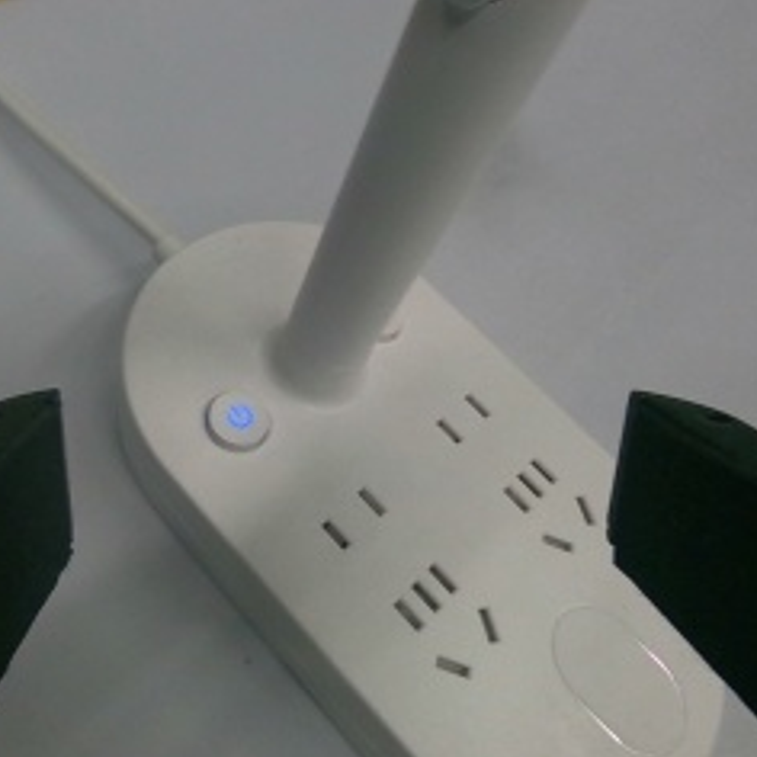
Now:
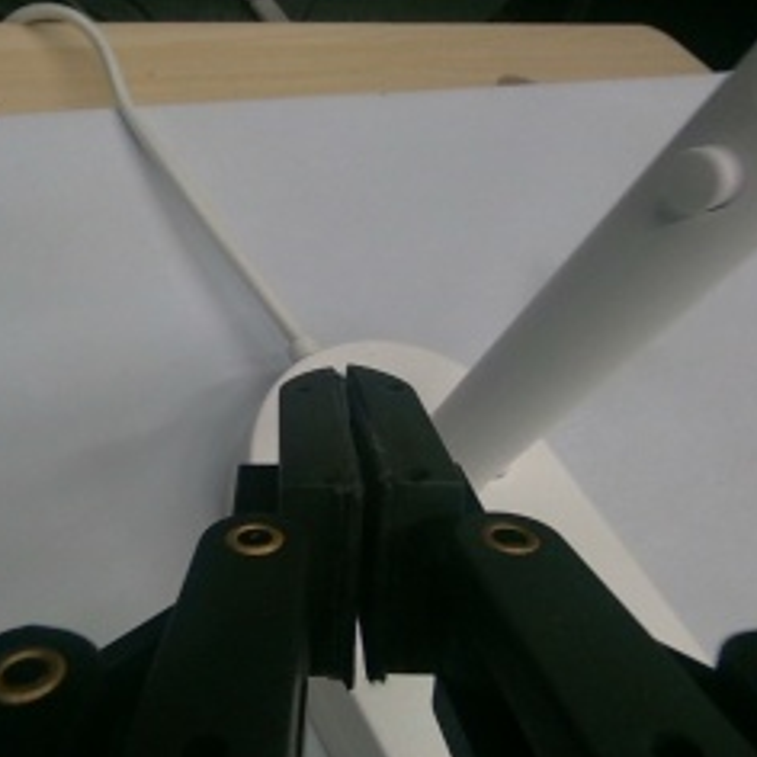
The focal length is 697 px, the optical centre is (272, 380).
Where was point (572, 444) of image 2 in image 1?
[469, 282]
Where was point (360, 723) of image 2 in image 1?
[287, 613]
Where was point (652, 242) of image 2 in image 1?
[450, 51]
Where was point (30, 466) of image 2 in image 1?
out of view
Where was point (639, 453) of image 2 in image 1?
[541, 277]
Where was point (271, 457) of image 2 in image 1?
[148, 372]
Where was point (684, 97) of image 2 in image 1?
out of view
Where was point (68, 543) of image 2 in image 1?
out of view
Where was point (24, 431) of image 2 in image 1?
out of view
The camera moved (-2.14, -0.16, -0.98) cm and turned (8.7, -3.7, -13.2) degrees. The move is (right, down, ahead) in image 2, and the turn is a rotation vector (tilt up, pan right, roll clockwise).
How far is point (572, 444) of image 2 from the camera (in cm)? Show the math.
Match in image 1: (469, 282)
Lens distortion: small
Without the rotation = (469, 282) rotated by (-8.7, 3.7, 13.2) degrees = (523, 440)
Shift in x = 523 - 572 = -49 px
Pixels from centre = 523 - 272 = 251 px
Depth = (focal length · move right - pixels from centre · move ahead) / shift = (697 · (-2.14) - 251 · (-0.98)) / (-49) = (-1491.58 - (-245.98)) / (-49) = -1245.6 / (-49) = 25.4 cm
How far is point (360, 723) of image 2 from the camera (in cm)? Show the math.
Match in image 1: (287, 613)
Lens distortion: small
Without the rotation = (287, 613) rotated by (-8.7, 3.7, 13.2) degrees = (264, 740)
Shift in x = 264 - 360 = -96 px
Pixels from centre = 264 - 272 = -8 px
Depth = (focal length · move right - pixels from centre · move ahead) / shift = (697 · (-2.14) - (-8) · (-0.98)) / (-96) = (-1491.58 - 7.84) / (-96) = -1499.42 / (-96) = 15.6 cm
